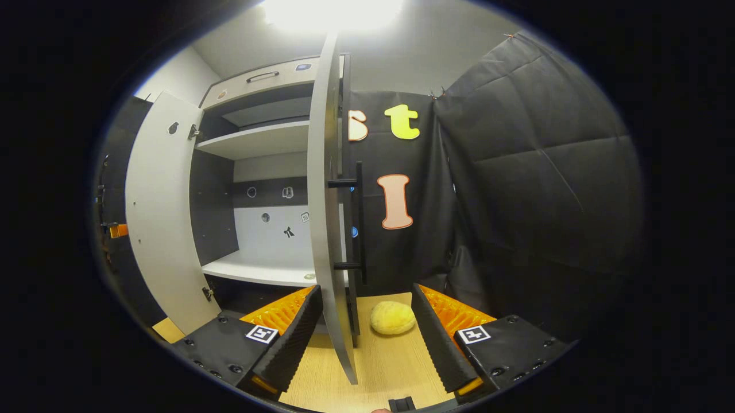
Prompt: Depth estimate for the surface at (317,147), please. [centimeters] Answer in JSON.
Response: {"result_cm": 14.6}

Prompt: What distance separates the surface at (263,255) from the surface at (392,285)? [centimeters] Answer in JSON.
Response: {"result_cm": 66.6}

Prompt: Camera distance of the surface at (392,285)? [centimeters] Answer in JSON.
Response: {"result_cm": 91.3}

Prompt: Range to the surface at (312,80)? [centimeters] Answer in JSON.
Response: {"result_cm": 38.0}

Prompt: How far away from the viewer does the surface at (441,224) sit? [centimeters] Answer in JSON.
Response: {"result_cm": 89.4}

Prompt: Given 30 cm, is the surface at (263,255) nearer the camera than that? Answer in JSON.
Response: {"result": false}

